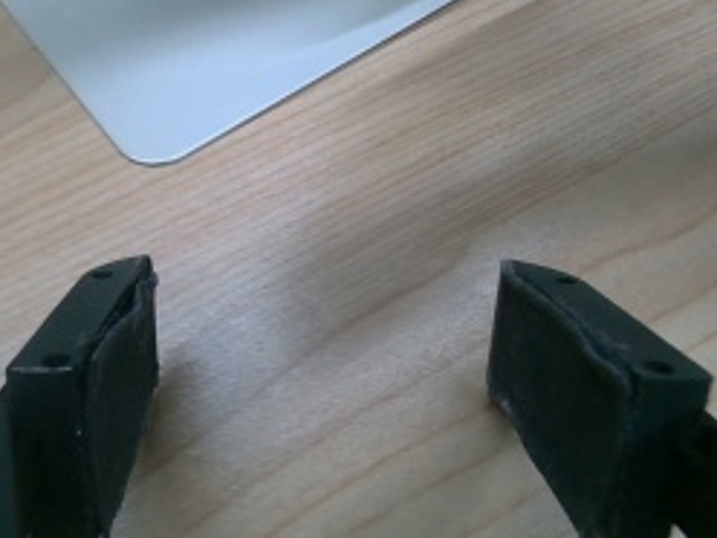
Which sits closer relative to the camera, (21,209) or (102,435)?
(102,435)

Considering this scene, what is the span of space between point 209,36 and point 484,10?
68 mm

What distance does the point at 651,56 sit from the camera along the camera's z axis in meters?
0.158

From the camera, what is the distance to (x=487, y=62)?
152 mm

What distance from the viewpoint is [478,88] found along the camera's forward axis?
0.485 feet

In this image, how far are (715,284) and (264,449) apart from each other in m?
0.090

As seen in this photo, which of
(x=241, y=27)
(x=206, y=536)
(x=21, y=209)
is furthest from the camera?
(x=241, y=27)

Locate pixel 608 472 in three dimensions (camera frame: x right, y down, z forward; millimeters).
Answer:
(27, 22, 73)

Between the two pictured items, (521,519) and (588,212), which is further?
(588,212)

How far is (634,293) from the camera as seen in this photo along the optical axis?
126 mm

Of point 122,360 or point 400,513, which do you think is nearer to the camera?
point 122,360

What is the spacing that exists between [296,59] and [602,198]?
7.3 cm

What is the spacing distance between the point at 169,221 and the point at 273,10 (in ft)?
0.213

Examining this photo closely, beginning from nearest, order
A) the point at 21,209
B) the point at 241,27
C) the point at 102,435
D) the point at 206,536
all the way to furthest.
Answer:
the point at 102,435 < the point at 206,536 < the point at 21,209 < the point at 241,27

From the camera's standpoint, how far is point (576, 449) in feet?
0.260

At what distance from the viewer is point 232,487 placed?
9.9cm

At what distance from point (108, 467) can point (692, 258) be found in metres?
0.114

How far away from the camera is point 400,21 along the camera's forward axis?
0.510ft

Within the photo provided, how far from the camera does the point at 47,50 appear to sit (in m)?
0.141

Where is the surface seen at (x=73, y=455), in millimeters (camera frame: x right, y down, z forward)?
(-31, 20, 64)

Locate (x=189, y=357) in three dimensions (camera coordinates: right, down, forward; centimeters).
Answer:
(-3.0, 1.6, 10.9)

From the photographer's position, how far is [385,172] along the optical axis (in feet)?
0.438

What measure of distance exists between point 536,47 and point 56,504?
0.141 m
